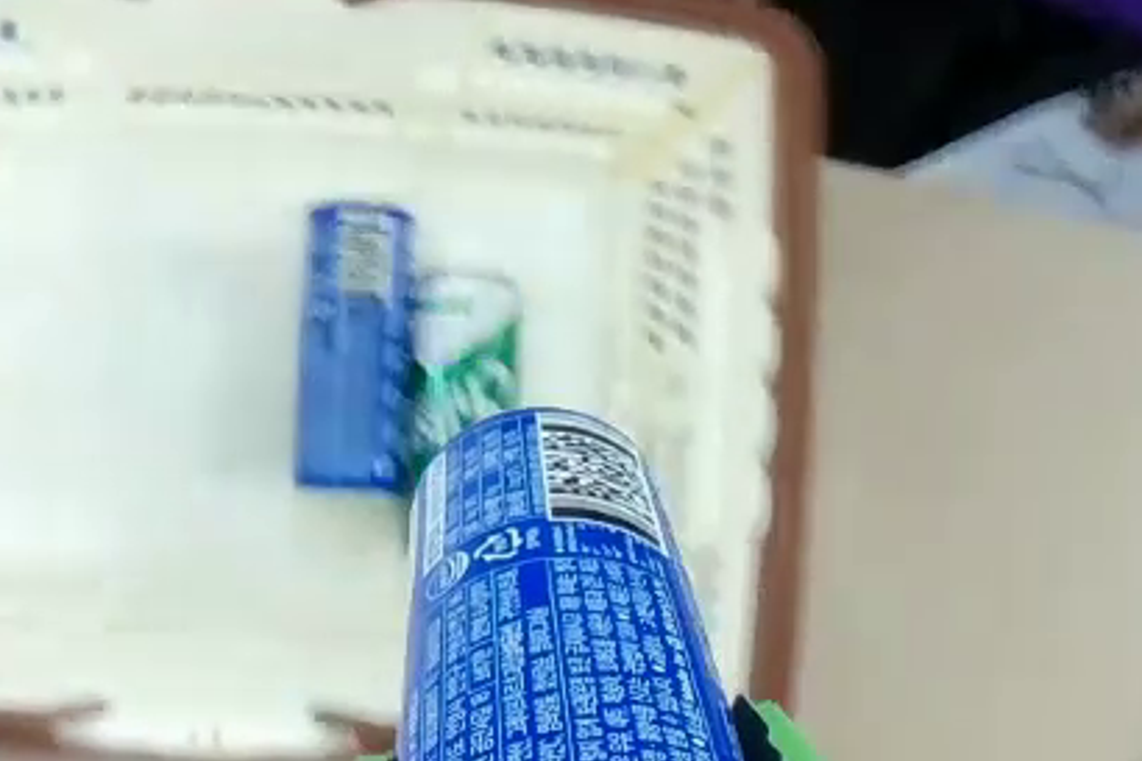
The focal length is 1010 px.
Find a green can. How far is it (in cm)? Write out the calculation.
Pixel: (463, 310)
Edges: (410, 373), (519, 378)
Size in the image = √((519 − 410)² + (378 − 373)²) = 109 px
Real size ≈ 5.0 cm
Depth = focal length × real size ÷ size in the image = 1010 × 5.0 ÷ 109 = 46.3 cm
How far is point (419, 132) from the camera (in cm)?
46.1
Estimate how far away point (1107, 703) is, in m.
0.60
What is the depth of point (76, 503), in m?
0.47
